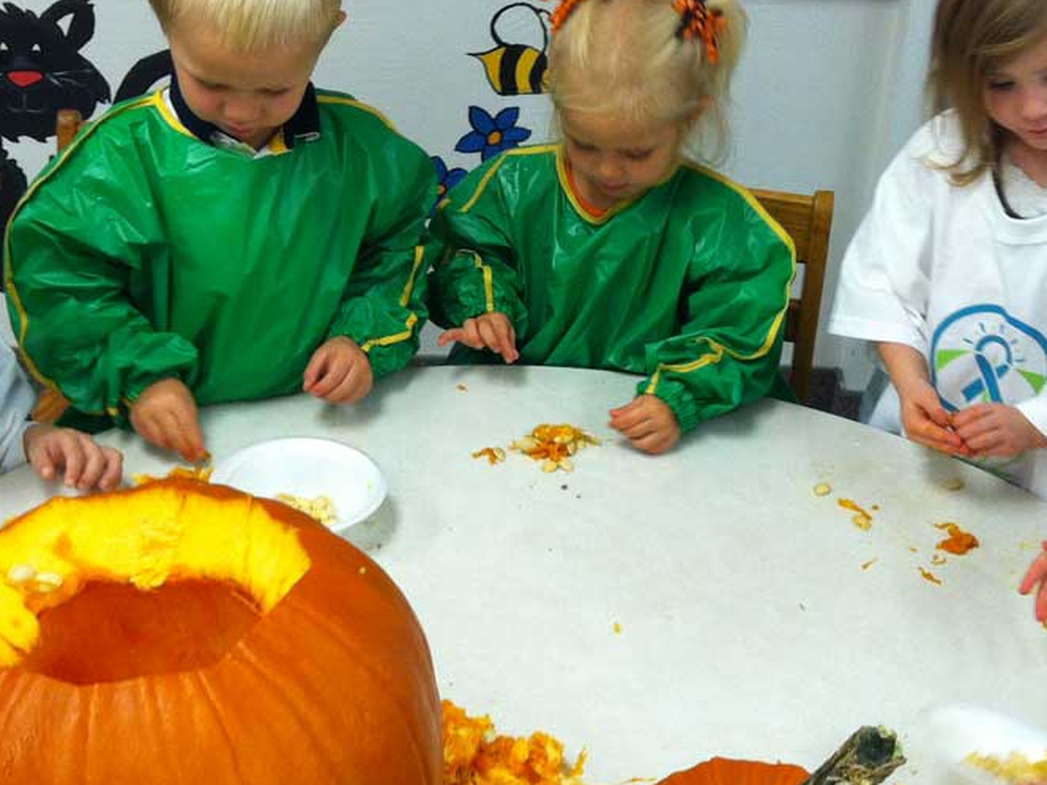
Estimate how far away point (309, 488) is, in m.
1.36
